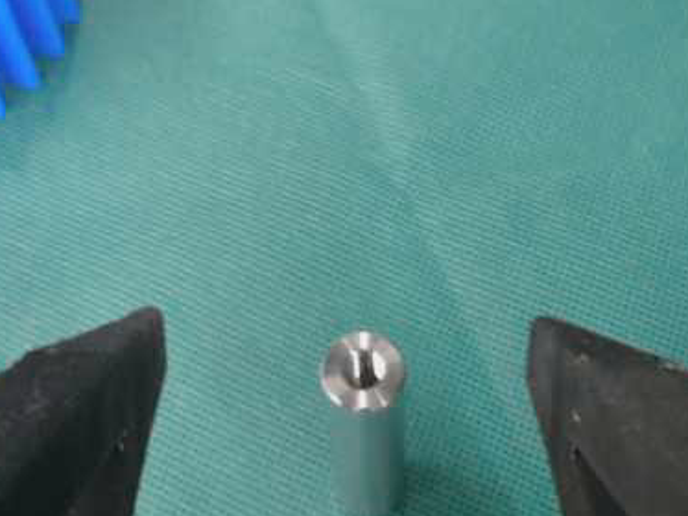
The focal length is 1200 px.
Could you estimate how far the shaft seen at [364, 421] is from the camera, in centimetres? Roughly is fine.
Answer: 16 cm
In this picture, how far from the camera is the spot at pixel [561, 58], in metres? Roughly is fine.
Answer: 0.25 m
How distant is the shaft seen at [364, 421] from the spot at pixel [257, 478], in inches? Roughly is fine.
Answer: 2 in
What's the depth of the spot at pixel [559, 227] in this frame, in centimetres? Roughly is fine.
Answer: 23 cm
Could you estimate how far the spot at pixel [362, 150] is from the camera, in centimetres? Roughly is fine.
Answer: 24 cm
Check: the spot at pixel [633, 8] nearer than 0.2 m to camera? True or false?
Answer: false
